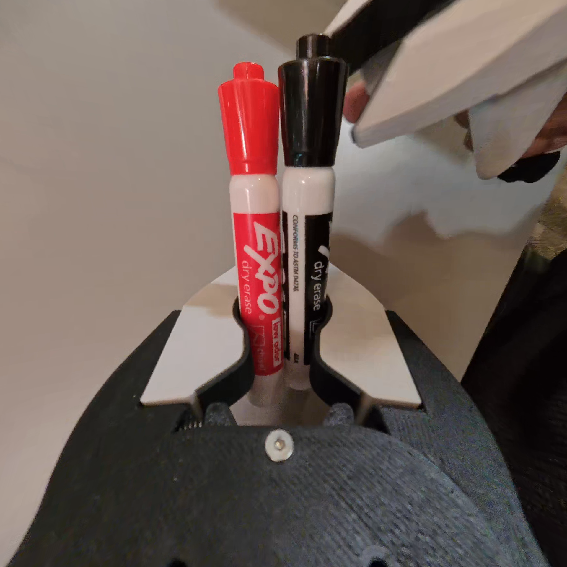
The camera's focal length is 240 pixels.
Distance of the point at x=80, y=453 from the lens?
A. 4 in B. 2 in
B
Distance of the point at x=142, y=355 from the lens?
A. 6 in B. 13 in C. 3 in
C
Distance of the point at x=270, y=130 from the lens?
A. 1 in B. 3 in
B
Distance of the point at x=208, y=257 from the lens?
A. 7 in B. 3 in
A
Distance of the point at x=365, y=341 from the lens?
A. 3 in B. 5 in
A
